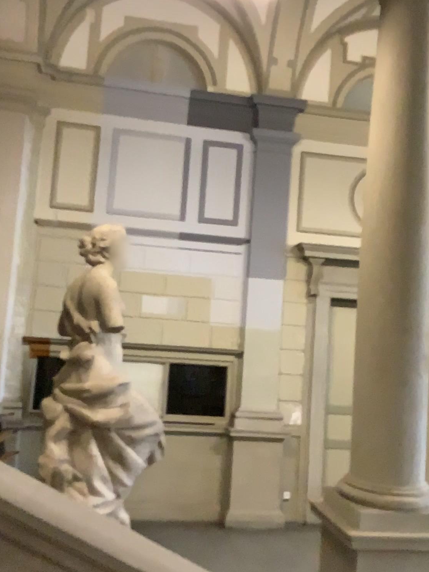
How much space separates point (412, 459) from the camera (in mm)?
4352

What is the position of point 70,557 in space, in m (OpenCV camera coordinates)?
(-0.35, 0.66, 1.50)

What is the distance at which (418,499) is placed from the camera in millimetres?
4288

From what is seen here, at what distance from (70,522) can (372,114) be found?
13.3 feet

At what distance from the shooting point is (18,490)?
5.01 ft

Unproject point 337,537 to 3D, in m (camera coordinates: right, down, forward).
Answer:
(0.89, 1.82, 4.42)

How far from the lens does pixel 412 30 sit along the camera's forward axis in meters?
4.56

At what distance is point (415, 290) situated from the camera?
4.36 m

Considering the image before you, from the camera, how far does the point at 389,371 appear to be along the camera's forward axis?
4395mm

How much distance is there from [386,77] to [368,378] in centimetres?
229

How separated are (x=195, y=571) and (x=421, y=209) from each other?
3457mm

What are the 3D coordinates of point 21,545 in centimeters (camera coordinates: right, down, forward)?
(-47, 64, 151)

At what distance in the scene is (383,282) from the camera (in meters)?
4.47

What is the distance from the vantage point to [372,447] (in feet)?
14.4

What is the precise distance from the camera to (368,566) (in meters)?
4.15
